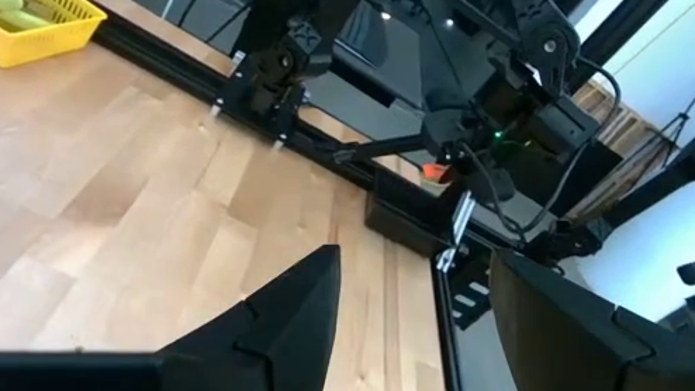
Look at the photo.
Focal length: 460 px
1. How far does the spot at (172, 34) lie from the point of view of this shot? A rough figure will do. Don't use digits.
Seventy-eight centimetres
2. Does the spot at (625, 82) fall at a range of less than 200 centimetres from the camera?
No
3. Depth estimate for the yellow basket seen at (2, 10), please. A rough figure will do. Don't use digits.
Fifty-three centimetres
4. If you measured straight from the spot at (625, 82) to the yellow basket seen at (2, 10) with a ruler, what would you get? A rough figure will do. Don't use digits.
Three hundred fifty-nine centimetres
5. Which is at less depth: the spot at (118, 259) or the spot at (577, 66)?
The spot at (118, 259)
